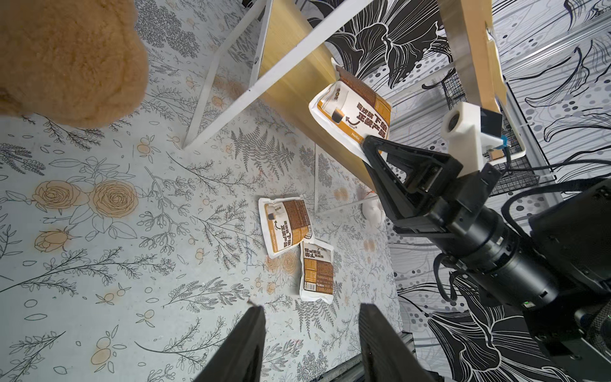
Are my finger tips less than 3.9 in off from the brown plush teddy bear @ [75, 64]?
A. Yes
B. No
B

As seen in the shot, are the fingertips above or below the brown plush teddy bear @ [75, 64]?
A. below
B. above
A

